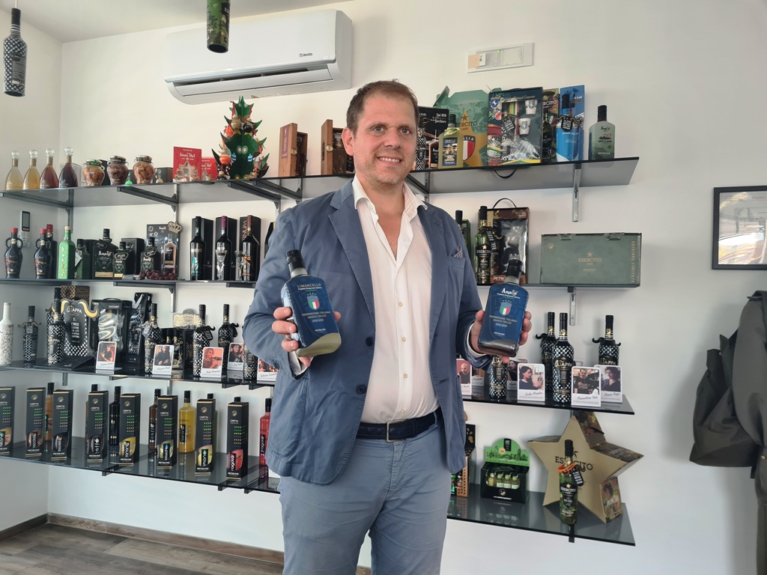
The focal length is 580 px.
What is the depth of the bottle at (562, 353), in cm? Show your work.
Edge pixels: (563, 312), (562, 406)
Actual size ≈ 32.7 cm
Apparent size = √((563 - 562)² + (406 - 312)²) = 94 px
Distance = focal length × actual size / apparent size = 580 × 32.7 / 94 = 201.8 cm
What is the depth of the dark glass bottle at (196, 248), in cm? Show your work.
Edge pixels: (197, 216), (197, 280)
Actual size ≈ 28.2 cm
Apparent size = 280 - 216 = 64 px
Distance = focal length × actual size / apparent size = 580 × 28.2 / 64 = 255.6 cm
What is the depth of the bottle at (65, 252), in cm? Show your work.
Edge pixels: (68, 225), (64, 279)
Actual size ≈ 26.1 cm
Apparent size = √((68 - 64)² + (279 - 225)²) = 54 px
Distance = focal length × actual size / apparent size = 580 × 26.1 / 54 = 280.3 cm
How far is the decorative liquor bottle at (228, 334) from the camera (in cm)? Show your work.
Edge pixels: (226, 303), (223, 373)
Actual size ≈ 31.3 cm
Apparent size = √((226 - 223)² + (373 - 303)²) = 70 px
Distance = focal length × actual size / apparent size = 580 × 31.3 / 70 = 259.3 cm
